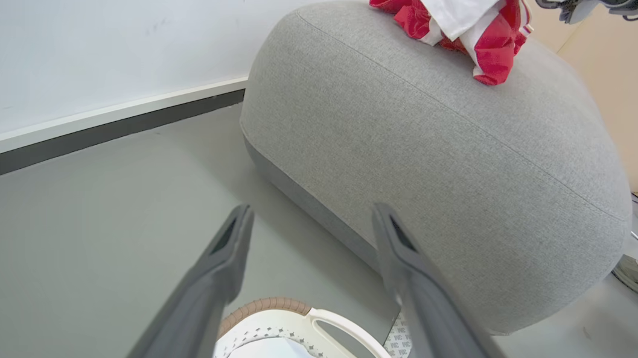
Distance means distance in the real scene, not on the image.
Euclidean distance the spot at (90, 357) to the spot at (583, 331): 95.4 cm.
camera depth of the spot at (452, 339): 6.1 cm.
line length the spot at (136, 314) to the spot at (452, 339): 41.8 cm.
